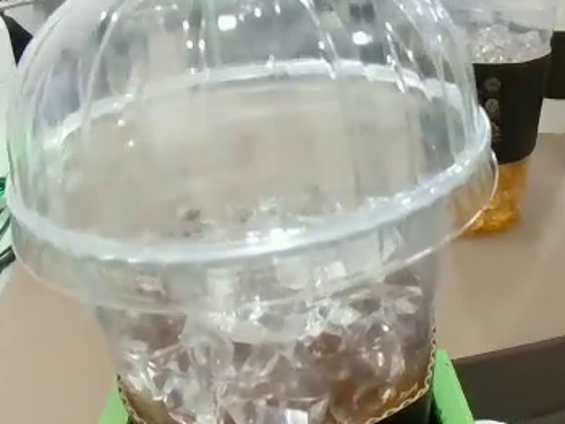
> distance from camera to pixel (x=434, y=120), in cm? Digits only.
8.3
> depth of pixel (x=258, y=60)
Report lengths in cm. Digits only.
8.0
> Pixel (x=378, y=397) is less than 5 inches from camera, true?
Yes.
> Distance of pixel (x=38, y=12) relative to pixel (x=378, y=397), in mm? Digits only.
2543
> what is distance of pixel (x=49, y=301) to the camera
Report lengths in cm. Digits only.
32.6
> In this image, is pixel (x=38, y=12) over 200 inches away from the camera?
No.
